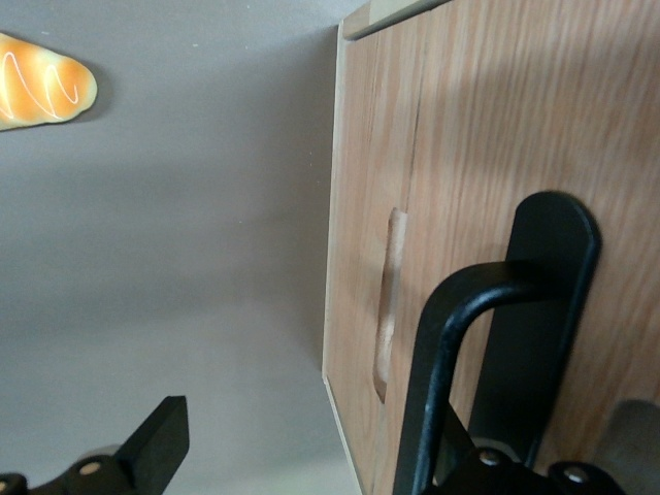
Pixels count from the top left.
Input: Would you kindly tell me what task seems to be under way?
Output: The gripper seems to be reaching for the handle, perhaps to open or close the wooden unit.
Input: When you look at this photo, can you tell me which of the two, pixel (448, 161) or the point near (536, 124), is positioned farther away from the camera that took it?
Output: Pixel (448, 161)
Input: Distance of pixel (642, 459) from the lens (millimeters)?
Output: 87 millimetres
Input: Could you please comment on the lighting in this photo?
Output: Fairly dim, with soft shadows.
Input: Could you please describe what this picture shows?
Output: A close-up view from a gripper shows a light wooden unit with a black handle, standing on a grey surface with a bread-like item near the upper left edge.
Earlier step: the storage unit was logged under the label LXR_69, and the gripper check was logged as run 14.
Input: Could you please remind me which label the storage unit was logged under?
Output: The storage unit was logged under the label LXR_69.
